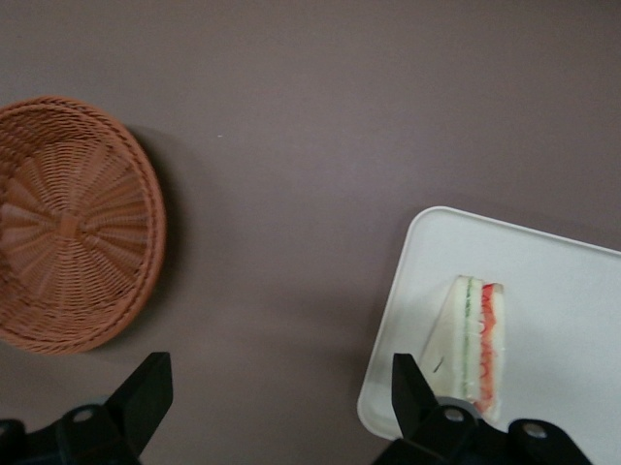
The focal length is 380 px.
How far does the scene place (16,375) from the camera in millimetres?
498

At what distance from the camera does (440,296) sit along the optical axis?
1.343 feet

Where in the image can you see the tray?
[543, 292]

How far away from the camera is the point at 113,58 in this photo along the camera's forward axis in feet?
1.52

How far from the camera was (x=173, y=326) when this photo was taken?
460 mm

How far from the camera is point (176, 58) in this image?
1.477 ft

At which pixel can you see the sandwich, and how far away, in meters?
[471, 334], 0.352 meters

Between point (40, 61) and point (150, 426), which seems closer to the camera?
point (150, 426)

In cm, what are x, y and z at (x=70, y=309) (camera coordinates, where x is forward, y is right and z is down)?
(46.8, -30.4, 9.0)

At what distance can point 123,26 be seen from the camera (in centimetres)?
46.0

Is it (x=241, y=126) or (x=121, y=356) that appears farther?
(x=121, y=356)

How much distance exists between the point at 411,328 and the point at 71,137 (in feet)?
1.52

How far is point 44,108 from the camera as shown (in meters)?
0.42

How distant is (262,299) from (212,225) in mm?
107

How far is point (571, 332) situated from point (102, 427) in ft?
1.45

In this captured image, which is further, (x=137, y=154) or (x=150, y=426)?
(x=137, y=154)

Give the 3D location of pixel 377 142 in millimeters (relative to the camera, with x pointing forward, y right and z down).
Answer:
(417, 72, -105)

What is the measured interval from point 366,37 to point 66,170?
391 mm

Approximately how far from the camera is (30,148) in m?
0.46
